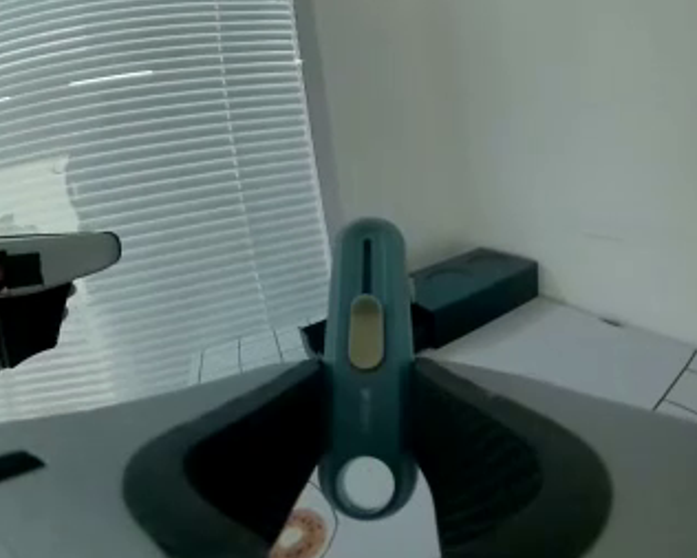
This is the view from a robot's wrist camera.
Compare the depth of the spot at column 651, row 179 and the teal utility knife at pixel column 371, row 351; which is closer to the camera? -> The teal utility knife at pixel column 371, row 351 is closest.
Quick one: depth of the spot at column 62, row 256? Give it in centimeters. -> Roughly 18.2 cm.
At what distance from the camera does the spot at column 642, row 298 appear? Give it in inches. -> That's 14.6 in.
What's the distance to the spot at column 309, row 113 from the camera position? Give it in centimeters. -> It's 56.3 cm away.
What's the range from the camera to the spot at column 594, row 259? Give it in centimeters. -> 42.6 cm, roughly.
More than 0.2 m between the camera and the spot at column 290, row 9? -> Yes.
